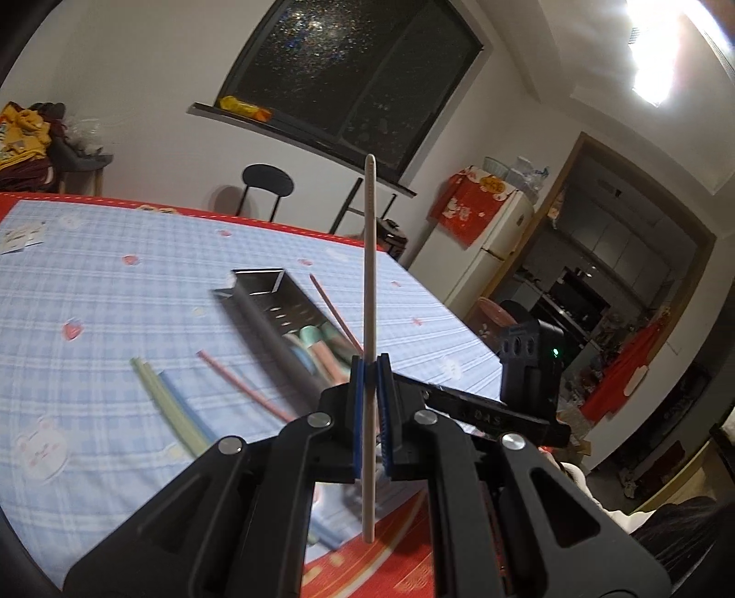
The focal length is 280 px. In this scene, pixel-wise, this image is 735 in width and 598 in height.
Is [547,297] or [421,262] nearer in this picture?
[421,262]

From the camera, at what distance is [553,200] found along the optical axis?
1.900 metres

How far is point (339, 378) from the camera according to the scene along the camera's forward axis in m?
0.320

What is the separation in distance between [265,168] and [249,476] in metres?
1.235

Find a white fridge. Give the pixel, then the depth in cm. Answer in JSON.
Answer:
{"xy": [492, 244], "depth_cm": 181.7}

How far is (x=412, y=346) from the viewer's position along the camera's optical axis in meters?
0.517

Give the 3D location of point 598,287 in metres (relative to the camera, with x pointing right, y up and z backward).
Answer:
(3.124, 0.096, -2.883)

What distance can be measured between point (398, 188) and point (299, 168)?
0.753 meters

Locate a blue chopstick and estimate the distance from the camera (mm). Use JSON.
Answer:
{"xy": [182, 398], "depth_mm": 212}

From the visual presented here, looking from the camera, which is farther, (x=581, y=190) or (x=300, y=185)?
(x=581, y=190)

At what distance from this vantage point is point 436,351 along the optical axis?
1.801 ft

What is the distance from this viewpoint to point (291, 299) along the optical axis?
1.361 ft

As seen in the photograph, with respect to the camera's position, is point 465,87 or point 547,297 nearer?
point 465,87

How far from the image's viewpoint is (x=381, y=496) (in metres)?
0.231

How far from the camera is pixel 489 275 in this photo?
2.111 meters

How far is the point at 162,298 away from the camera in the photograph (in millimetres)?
291

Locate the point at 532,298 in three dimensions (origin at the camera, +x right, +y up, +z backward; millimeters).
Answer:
(2185, -52, -3289)

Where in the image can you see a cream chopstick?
[370,258]

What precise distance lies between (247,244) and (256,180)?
2.380ft

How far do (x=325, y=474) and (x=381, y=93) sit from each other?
1.856 metres

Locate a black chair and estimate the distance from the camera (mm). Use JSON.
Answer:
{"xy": [268, 182], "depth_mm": 1104}
